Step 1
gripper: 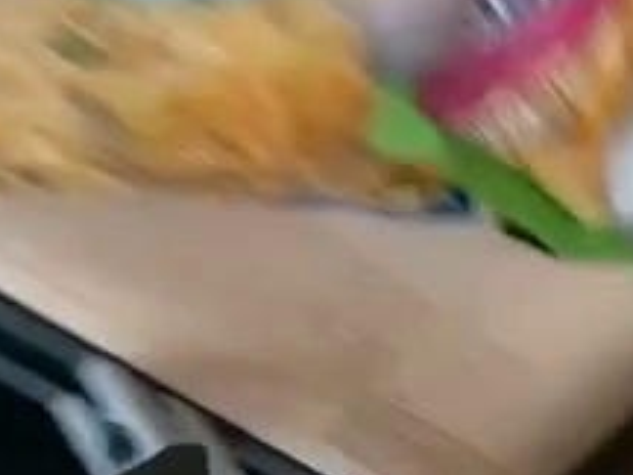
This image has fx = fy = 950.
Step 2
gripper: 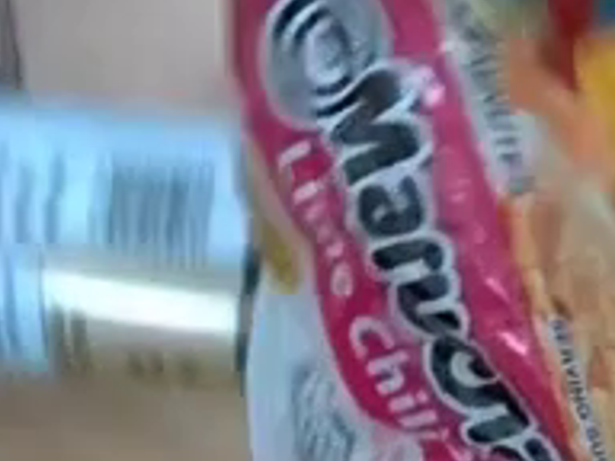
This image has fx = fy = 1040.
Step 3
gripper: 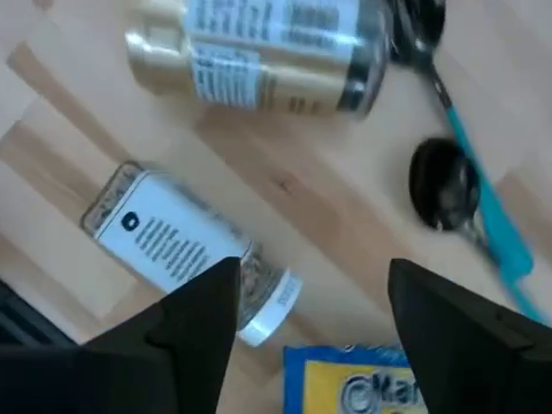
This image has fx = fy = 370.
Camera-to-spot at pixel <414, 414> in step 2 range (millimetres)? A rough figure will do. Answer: Close to 118 millimetres.
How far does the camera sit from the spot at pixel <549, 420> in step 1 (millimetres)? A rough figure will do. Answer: I'd estimate 224 millimetres.
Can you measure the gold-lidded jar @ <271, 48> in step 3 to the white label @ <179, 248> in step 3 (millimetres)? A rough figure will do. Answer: Straight line: 99 millimetres.
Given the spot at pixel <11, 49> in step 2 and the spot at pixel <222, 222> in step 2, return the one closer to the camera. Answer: The closer one is the spot at pixel <222, 222> in step 2.
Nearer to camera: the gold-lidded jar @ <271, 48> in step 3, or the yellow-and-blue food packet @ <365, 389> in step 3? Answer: The gold-lidded jar.
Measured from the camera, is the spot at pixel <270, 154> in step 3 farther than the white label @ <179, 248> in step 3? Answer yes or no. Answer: Yes
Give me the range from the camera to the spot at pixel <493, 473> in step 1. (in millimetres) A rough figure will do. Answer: 230 millimetres.
